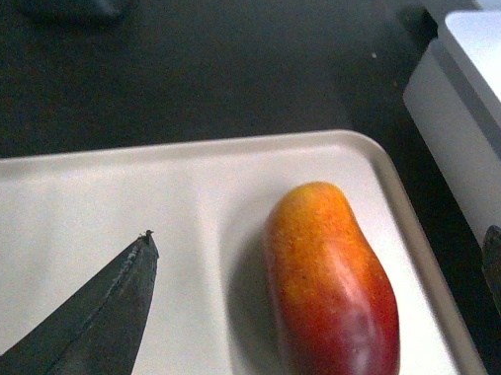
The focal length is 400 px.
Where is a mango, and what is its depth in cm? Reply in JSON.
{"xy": [332, 287], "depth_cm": 17.5}
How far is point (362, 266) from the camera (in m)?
0.185
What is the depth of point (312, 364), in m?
0.165
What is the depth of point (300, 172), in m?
0.279
